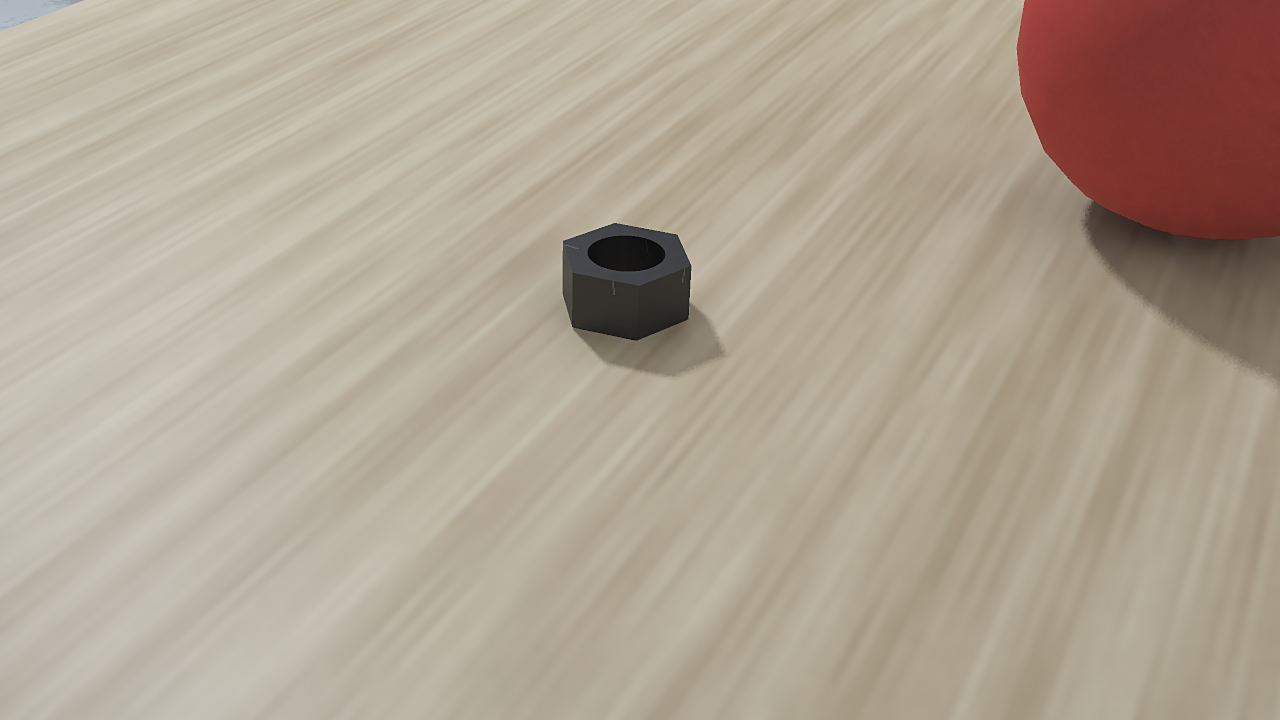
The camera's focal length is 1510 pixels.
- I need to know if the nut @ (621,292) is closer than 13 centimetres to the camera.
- No
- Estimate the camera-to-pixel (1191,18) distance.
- Approx. 23.9 centimetres
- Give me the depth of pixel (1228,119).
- Approx. 24.2 centimetres
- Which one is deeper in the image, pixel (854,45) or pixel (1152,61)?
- Pixel (854,45)
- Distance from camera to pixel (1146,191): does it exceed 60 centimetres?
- No
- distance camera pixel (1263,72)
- Approx. 23.7 centimetres
